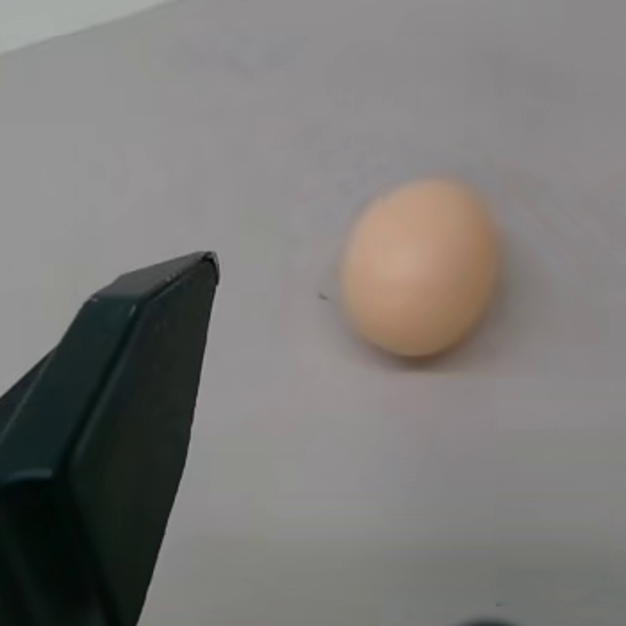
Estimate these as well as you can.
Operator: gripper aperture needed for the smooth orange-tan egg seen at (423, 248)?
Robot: 1.5 inches
